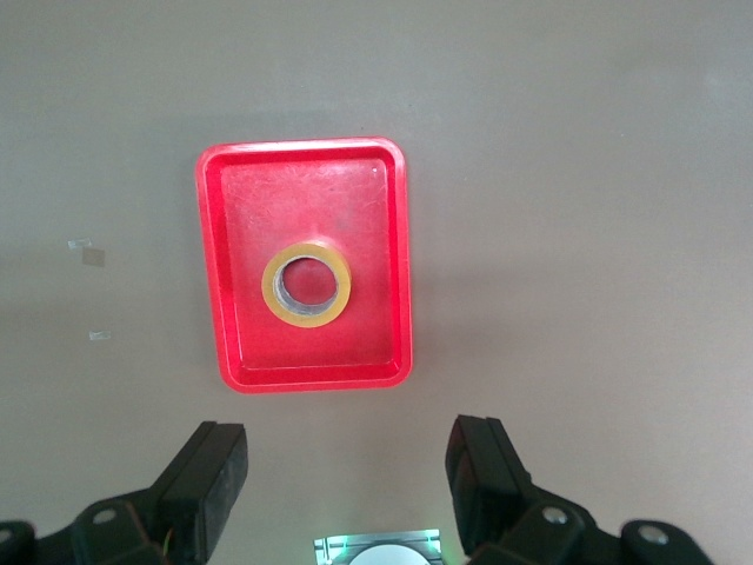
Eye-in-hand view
**Question:** For this image, determine the depth of the red tray.
[A] 53 inches
[B] 24 inches
**Answer:** [B] 24 inches

**Question:** Measure the width of the red tray from the image.
[A] 10 inches
[B] 28 inches
[C] 46 inches
[D] 17 inches
**Answer:** [A] 10 inches

